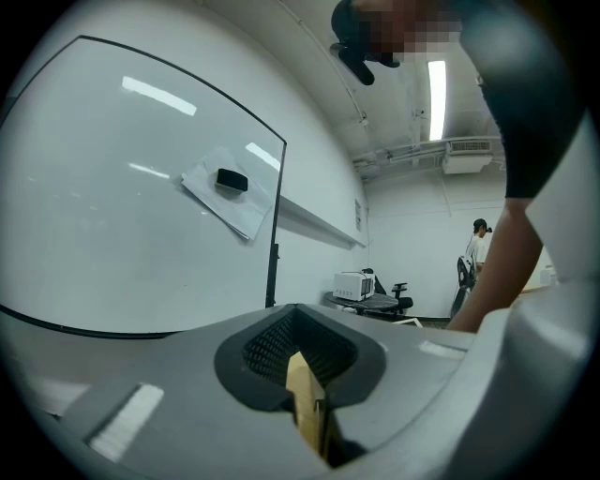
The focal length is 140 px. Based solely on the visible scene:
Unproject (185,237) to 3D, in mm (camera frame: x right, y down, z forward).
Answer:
(-327, -3, 339)

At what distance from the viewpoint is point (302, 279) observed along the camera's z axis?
4.281 feet

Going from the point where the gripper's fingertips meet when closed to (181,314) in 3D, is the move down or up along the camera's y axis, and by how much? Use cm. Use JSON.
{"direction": "down", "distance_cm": 16.4}

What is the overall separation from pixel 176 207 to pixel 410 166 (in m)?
4.075

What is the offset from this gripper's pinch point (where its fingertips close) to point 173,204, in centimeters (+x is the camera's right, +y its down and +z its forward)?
(-36.0, -14.8, 20.2)

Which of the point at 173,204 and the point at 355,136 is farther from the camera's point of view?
the point at 355,136

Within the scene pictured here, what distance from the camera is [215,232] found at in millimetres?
413

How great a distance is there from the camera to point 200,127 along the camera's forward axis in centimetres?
34.9

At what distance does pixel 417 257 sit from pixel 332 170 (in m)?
2.396

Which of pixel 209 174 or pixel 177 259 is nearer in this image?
pixel 177 259

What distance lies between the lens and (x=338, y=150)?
6.516 ft

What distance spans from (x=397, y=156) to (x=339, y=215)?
2097mm

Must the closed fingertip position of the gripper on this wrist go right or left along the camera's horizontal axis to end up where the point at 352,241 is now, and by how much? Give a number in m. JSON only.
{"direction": "right", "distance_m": 0.927}

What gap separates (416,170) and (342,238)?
2.580m

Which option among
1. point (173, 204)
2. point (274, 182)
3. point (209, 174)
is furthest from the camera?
point (274, 182)

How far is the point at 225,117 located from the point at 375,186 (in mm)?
3509

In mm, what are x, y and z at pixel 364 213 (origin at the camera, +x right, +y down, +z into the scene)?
(1410, -557, 2908)

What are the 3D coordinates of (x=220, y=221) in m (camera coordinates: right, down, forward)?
(-0.261, -0.056, 0.430)

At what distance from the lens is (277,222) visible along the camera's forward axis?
109.8cm

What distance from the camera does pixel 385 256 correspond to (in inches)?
107.10

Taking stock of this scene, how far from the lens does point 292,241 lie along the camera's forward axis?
1.233 m

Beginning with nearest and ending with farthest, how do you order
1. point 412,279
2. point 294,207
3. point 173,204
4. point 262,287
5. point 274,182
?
1. point 173,204
2. point 262,287
3. point 274,182
4. point 294,207
5. point 412,279

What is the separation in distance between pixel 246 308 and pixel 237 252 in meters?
0.217

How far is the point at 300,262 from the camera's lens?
130.3 cm

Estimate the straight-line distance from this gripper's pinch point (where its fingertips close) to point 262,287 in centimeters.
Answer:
49.4

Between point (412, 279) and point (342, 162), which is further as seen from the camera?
point (412, 279)

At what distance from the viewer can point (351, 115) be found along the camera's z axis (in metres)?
1.659
